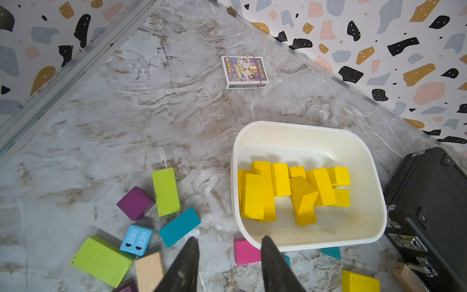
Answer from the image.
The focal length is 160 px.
Tell me, which is farther from the gripper's fingertips: the yellow bar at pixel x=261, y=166 or the short yellow block at pixel x=339, y=177?
the short yellow block
Compared to the yellow bar, is the small teal cube at pixel x=135, y=243 down or up on screen?
down
In the wrist camera image, does the short yellow block at pixel x=339, y=177 need to be moved right or left to be at the small teal cube at pixel x=135, y=243?
left
